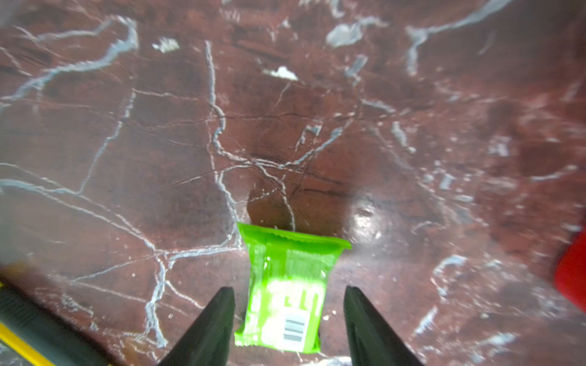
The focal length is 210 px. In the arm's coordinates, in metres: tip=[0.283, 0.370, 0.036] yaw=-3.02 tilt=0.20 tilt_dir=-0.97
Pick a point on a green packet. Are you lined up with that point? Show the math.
Green packet: pixel (294, 260)
Going straight down, the gripper lands at: (290, 283)
Error right in the picture ≈ 0.002 m
Error up in the picture ≈ 0.014 m
Picture right, in the arm's axes = (cos(yaw), sin(yaw)) = (cos(-3.02), sin(-3.02)) = (-0.993, -0.121)
Picture up, in the arm's axes = (-sin(yaw), cos(yaw)) = (0.121, -0.993)
Move = error right · picture right + error up · picture up = 0.002 · (-0.993, -0.121) + 0.014 · (0.121, -0.993) = (0.000, -0.014) m
Target = tip + move = (0.283, 0.370) + (0.000, -0.014) = (0.283, 0.356) m
Length of the move = √(0.000² + (-0.014)²) = 0.014 m
Lined up (within 0.02 m)? 0.014 < 0.02, so yes
